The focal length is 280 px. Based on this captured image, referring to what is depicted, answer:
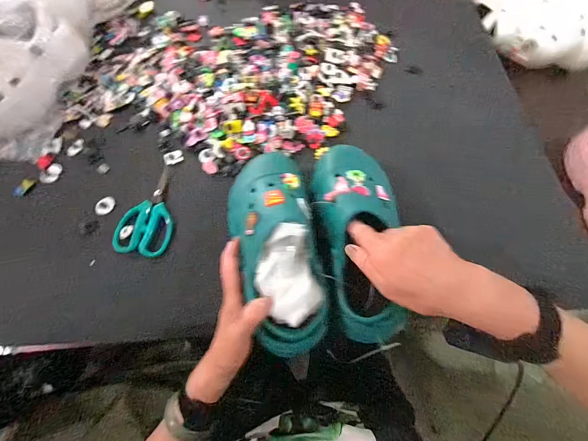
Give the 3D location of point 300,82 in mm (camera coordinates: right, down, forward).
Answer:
(13, -266, 534)

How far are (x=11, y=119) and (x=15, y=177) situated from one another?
0.308 feet

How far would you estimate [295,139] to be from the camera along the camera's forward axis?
494 mm

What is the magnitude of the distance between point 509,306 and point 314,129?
14.96 inches

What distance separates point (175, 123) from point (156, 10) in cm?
31.9

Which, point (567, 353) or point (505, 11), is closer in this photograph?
point (567, 353)

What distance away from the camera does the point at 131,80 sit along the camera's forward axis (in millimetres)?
523

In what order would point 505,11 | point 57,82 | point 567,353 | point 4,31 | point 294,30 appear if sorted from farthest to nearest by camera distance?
point 505,11
point 294,30
point 57,82
point 4,31
point 567,353

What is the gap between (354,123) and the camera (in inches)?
28.02

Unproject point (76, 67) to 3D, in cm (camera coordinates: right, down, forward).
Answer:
(-41.2, -29.0, 52.5)

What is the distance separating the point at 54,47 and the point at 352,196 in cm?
57.6

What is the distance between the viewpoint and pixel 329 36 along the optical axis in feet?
1.883

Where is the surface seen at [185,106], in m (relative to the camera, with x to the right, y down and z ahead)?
(-0.198, -0.208, 0.506)

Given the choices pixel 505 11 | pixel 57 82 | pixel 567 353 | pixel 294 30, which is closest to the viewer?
pixel 567 353

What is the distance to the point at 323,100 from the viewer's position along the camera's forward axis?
1.711ft

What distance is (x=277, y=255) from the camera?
300 mm

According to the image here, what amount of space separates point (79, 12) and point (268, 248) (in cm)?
58.5

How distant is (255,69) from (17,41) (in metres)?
0.377

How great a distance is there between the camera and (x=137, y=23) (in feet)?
1.947

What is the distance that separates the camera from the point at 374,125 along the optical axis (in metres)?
0.702

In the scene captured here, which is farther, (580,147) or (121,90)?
(580,147)

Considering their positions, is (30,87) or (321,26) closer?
(30,87)

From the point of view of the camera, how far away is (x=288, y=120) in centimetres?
49.0
